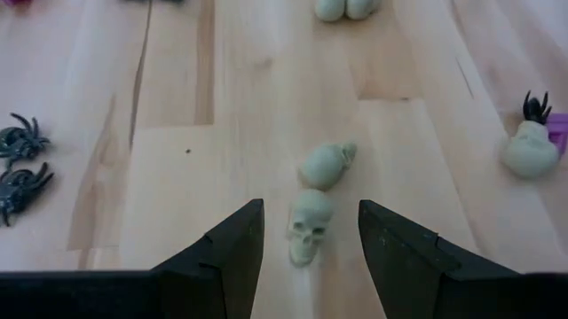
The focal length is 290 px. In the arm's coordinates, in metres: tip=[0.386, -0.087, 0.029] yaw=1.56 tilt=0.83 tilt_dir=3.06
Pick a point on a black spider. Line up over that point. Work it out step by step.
Black spider: pixel (22, 184)
Spot straight below the gripper: (305, 228)
Gap right in the picture ≈ -0.136 m
Gap up in the picture ≈ 0.021 m
Picture right, in the arm's axes = (cos(yaw), sin(yaw)) = (cos(1.56), sin(1.56)) = (0.011, 1.000)
Picture up, in the arm's axes = (-sin(yaw), cos(yaw)) = (-1.000, 0.011)
Move = gap right * picture right + gap up * picture up = -0.136 * (0.011, 1.000) + 0.021 * (-1.000, 0.011) = (-0.022, -0.136) m
New position = tip + move = (0.386, -0.087) + (-0.022, -0.136) = (0.364, -0.223) m
Length of the move = sqrt((-0.022)^2 + (-0.136)^2) = 0.138 m
Lined up before moving (within 0.02 m)? 0.138 >= 0.02, so no
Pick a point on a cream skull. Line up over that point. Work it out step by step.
Cream skull: pixel (312, 206)
Spot straight below the gripper: (305, 228)
Gap right in the picture ≈ 0.004 m
Gap up in the picture ≈ 0.010 m
Picture right, in the arm's axes = (cos(yaw), sin(yaw)) = (cos(1.56), sin(1.56)) = (0.011, 1.000)
Picture up, in the arm's axes = (-sin(yaw), cos(yaw)) = (-1.000, 0.011)
Move = gap right * picture right + gap up * picture up = 0.004 * (0.011, 1.000) + 0.010 * (-1.000, 0.011) = (-0.010, 0.004) m
New position = tip + move = (0.386, -0.087) + (-0.010, 0.004) = (0.376, -0.083) m
Length of the move = sqrt((-0.010)^2 + 0.004^2) = 0.011 m
Lined up before moving (within 0.02 m)? 0.011 < 0.02, so yes
